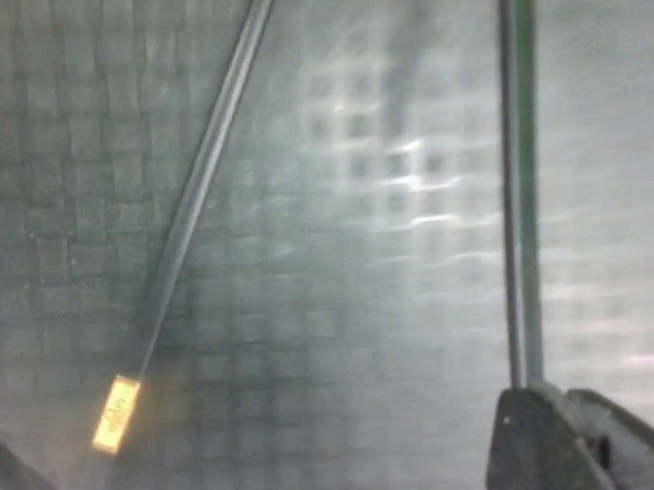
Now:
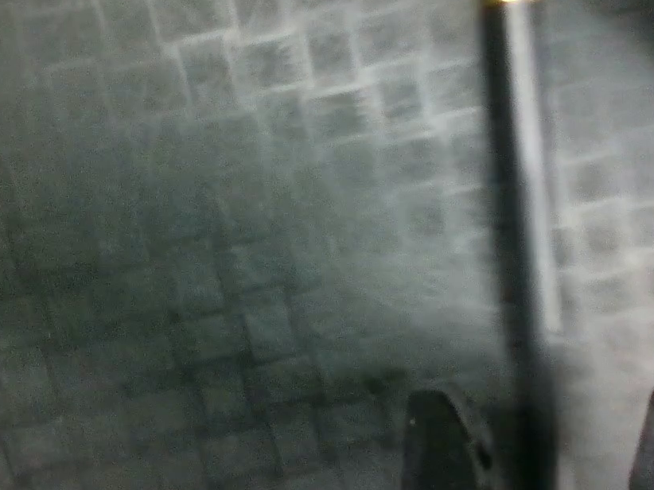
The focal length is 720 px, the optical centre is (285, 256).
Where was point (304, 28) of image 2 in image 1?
out of view
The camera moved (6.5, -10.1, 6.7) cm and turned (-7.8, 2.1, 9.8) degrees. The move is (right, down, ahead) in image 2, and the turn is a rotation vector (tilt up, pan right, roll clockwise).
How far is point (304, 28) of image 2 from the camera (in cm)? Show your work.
Same point in image 1: out of view, so can't triangulate
Depth ≈ 12.1 cm
